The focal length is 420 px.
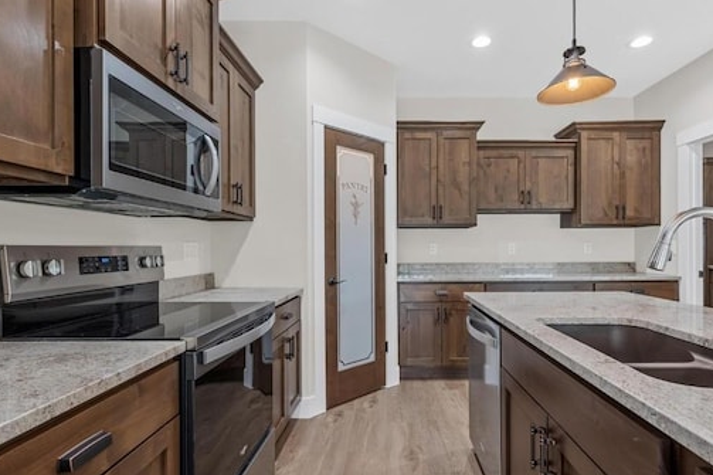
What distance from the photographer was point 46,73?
1126 millimetres

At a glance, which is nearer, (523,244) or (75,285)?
(75,285)

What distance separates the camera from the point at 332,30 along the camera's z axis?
322cm

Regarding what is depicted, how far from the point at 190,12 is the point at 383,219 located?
82.9 inches

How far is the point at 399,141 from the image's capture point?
3.97m

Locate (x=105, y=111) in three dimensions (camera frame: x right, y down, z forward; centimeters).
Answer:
(-69, -35, 123)

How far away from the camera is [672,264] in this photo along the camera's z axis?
3.77m

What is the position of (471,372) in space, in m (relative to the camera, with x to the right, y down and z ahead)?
(0.63, 0.74, 2.24)

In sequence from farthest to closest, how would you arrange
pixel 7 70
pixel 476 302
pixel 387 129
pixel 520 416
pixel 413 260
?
pixel 413 260, pixel 387 129, pixel 476 302, pixel 520 416, pixel 7 70

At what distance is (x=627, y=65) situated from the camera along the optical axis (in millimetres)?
3700

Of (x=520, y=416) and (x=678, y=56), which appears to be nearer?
(x=520, y=416)

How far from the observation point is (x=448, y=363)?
3.76 m

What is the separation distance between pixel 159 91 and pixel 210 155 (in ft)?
1.36

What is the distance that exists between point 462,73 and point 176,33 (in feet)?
9.57

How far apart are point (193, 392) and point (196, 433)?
13 centimetres

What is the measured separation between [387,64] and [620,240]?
3.06m

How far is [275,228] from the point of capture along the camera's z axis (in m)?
3.06

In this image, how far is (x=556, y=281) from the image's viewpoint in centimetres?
373

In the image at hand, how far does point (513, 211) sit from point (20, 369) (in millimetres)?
4001

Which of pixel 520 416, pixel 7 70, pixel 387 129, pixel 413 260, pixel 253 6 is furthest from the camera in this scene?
pixel 413 260

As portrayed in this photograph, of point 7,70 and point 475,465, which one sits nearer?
point 7,70

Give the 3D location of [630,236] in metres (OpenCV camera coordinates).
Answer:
(2.97, -0.02, 4.33)

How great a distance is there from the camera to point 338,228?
3.21 meters
